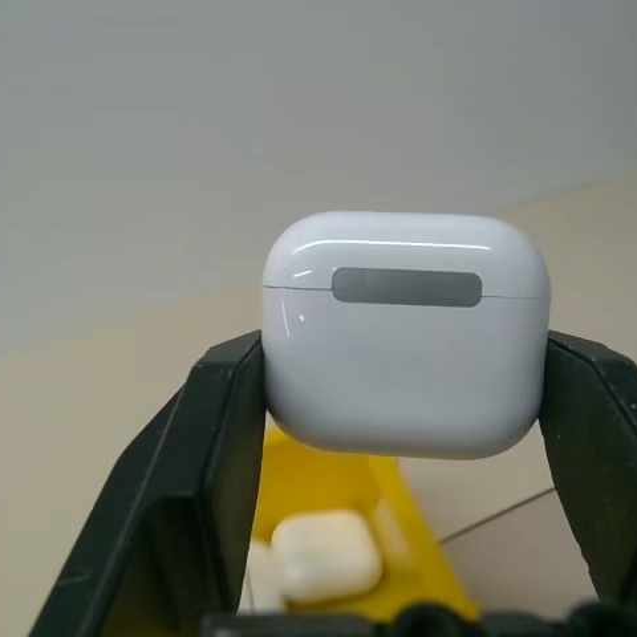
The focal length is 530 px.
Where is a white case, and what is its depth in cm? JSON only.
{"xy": [405, 321], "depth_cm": 8.7}
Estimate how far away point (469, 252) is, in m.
0.086
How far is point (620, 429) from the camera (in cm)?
6.7
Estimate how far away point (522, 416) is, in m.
0.087
